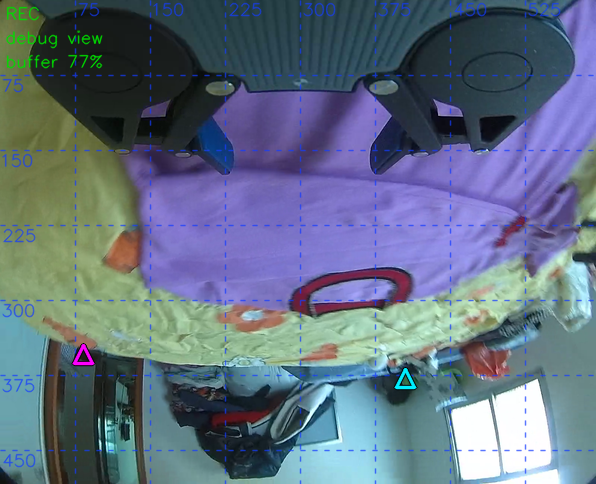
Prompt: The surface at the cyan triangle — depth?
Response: About 228.3 centimeters.

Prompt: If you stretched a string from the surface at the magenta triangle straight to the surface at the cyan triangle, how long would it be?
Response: About 398.3 centimeters.

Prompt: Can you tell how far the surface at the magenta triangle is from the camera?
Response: About 266.2 centimeters.

